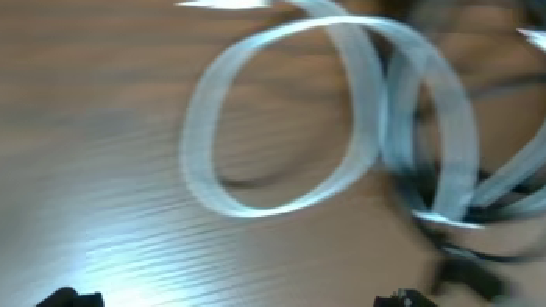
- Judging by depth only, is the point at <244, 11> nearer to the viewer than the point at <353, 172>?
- Yes.
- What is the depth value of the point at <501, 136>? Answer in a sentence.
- Relative to the camera, the point at <501, 136> sits at a depth of 276 millimetres.
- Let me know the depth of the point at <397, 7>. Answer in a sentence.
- Seen from the camera, the point at <397, 7> lies at a depth of 232 millimetres.
